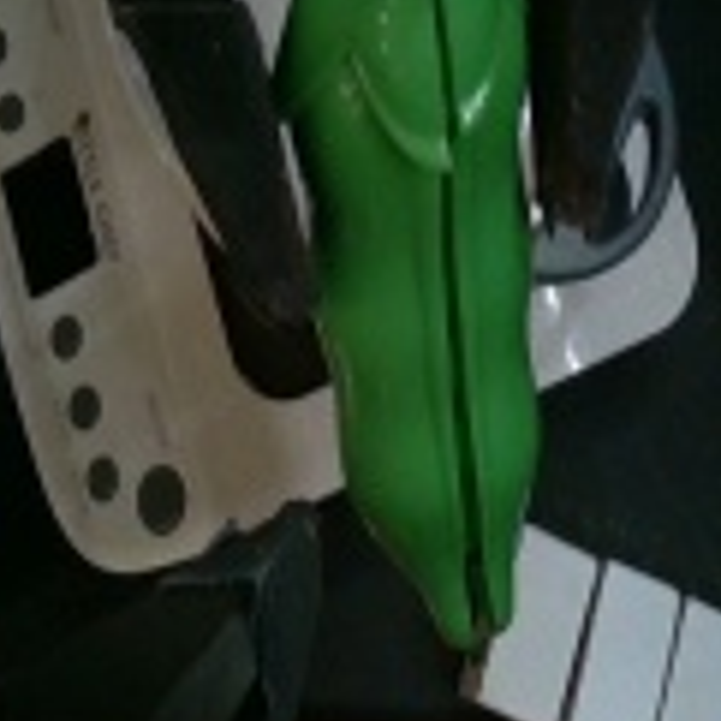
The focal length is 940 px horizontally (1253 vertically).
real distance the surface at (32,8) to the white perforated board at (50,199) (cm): 3.9
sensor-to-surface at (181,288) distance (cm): 25.4
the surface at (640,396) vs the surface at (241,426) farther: surface at (640,396)
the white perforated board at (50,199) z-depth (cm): 26.7
